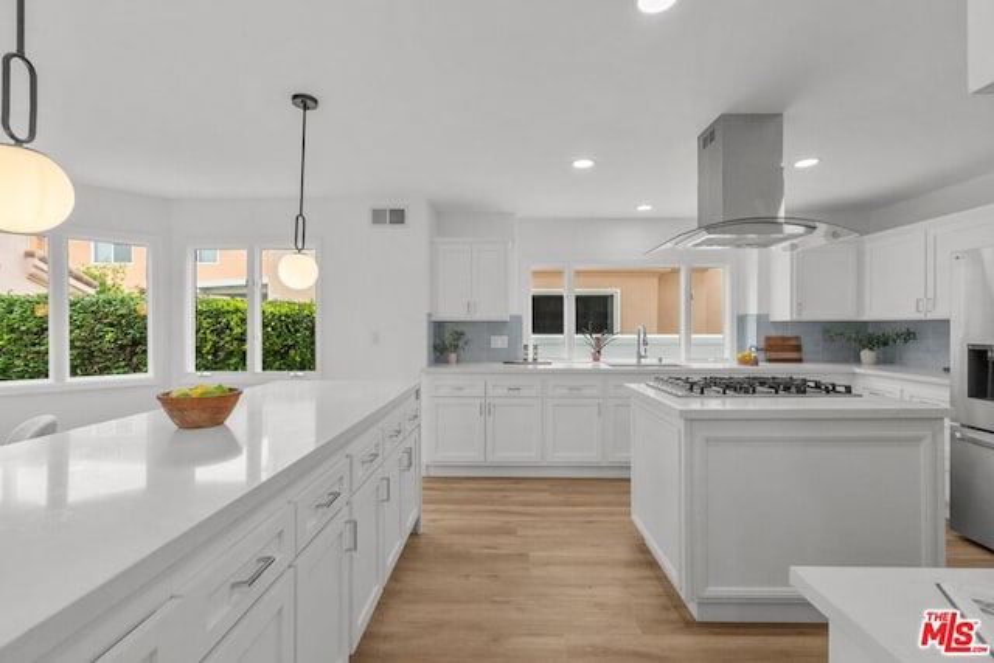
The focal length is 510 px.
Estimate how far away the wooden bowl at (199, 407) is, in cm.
169.9
